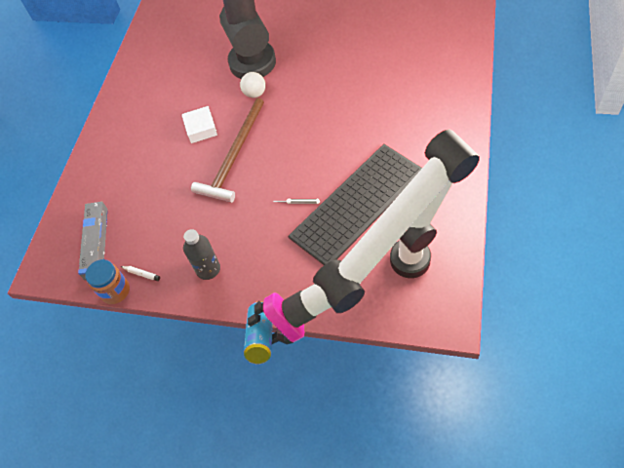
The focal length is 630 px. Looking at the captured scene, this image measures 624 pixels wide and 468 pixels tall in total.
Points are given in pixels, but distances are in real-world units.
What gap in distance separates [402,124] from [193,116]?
1.835ft

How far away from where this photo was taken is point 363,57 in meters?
1.794

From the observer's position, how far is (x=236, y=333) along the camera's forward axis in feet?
7.093

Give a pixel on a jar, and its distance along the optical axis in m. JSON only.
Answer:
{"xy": [107, 282], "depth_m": 1.386}

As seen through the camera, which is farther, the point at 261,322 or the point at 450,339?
the point at 450,339

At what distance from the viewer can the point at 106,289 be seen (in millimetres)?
1397

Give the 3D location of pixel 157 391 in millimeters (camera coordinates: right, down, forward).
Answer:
(-513, 522, 2085)

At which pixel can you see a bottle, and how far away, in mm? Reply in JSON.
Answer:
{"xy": [201, 255], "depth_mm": 1382}

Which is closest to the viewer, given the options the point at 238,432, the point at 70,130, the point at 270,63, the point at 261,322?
the point at 261,322

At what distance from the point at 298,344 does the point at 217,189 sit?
0.755m

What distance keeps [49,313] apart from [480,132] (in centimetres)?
162.9

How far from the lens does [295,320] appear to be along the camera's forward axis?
1207 mm

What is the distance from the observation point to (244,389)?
2058 millimetres

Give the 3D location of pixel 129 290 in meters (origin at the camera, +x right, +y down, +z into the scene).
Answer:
(-0.428, 0.131, 1.472)

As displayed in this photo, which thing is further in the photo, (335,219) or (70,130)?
(70,130)

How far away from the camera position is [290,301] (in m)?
1.213

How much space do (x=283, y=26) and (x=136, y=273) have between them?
2.909ft

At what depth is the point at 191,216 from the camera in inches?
61.81

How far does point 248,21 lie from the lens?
1645 millimetres

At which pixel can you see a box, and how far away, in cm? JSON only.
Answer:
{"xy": [93, 235], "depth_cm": 152.6}

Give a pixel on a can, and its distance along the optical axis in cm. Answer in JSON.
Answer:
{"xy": [257, 339], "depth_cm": 120.4}
